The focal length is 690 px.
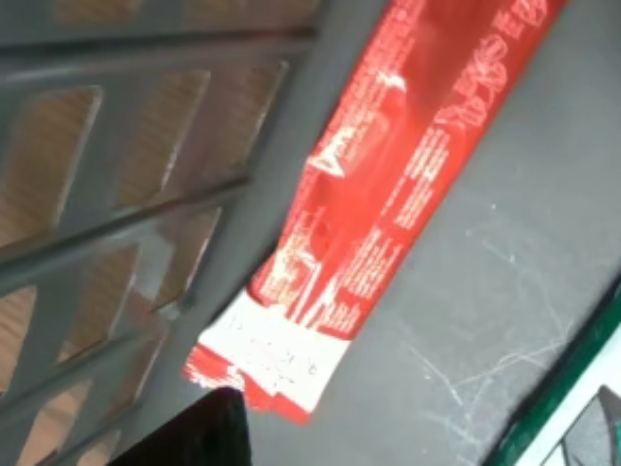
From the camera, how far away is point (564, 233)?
13.5 centimetres

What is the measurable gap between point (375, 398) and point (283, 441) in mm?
29

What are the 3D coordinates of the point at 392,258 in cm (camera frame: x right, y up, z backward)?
(1.8, -0.6, -15.1)

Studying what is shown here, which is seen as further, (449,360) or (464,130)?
(449,360)

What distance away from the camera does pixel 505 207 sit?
140mm

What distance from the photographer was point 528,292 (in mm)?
143

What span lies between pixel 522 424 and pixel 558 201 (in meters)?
0.055

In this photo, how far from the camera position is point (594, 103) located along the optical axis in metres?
0.125

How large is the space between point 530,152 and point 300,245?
0.053 meters

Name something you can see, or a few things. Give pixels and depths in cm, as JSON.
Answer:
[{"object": "red wrapper", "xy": [407, 160], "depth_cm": 14.0}]

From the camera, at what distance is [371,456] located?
17.7 cm

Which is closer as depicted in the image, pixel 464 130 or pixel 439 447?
pixel 464 130

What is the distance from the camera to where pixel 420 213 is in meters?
0.145

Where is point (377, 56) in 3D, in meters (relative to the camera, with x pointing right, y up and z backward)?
(0.013, 0.035, -0.135)

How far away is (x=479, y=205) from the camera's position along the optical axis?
0.143m

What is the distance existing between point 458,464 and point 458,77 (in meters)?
0.094

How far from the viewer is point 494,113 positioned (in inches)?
5.21
